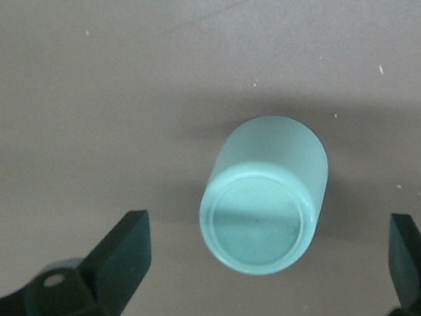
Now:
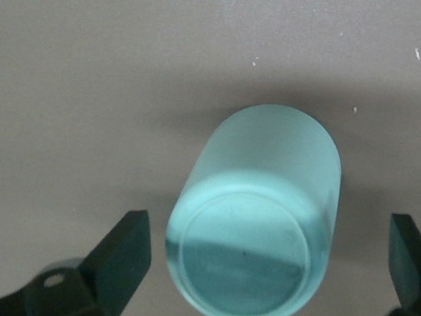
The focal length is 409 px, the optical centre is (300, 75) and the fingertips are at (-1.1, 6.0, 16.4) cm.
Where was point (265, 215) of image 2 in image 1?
[271, 193]
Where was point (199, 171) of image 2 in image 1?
[221, 164]
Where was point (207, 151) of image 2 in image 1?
[224, 151]
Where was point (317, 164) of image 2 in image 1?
[308, 159]
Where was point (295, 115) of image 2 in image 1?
[290, 123]
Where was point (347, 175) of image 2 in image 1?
[335, 169]
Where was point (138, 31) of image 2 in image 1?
[162, 64]
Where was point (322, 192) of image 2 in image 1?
[312, 178]
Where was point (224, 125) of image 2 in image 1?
[235, 133]
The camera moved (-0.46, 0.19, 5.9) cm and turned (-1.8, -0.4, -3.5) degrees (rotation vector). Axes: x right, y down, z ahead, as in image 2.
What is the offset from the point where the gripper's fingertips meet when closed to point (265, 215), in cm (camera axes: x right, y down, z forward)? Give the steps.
Match in image 1: (271, 193)
Lens distortion: small
Corrected for the turn = (271, 193) rotated by (1.8, 0.4, 3.5) degrees = (267, 177)
Shift in y = 177 - 215 = -38 px
Pixels from centre = 177 - 75 = 102 px
Depth = (focal length × move down - pixels from centre × move ahead) / shift = (409 × 0.19 - 102 × 5.9) / (-38) = (77.71 - 601.8) / (-38) = -524.09 / (-38) = 13.8 cm
Right of the camera = (x - centre x) × depth / focal length = (265 - 300) × 13.8 / 409 = -1.2 cm
Down from the camera = (y - centre y) × depth / focal length = (215 - 75) × 13.8 / 409 = 4.7 cm
Offset = (right, down, depth) - fingertips = (-1.2, 4.7, 13.8) - (-1.1, 6.0, 16.4) = (-0.1, -1.3, -2.6) cm
Between the fingers? maybe
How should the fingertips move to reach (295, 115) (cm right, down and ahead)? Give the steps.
Match in image 1: (290, 123)
Lens distortion: small
Corrected for the turn = (290, 123) rotated by (1.8, 0.4, 3.5) degrees = (290, 109)
Shift in y = 109 - 115 = -6 px, too small to triangulate
Depth by eye ≈ 20.3 cm
Right of the camera = (x - centre x) × depth / focal length = (295 - 300) × 20.3 / 409 = -0.2 cm
Down from the camera = (y - centre y) × depth / focal length = (115 - 75) × 20.3 / 409 = 2.0 cm
Offset = (right, down, depth) - fingertips = (-0.2, 2.0, 20.3) - (-1.1, 6.0, 16.4) = (0.9, -4.0, 3.9) cm
Between the fingers? no
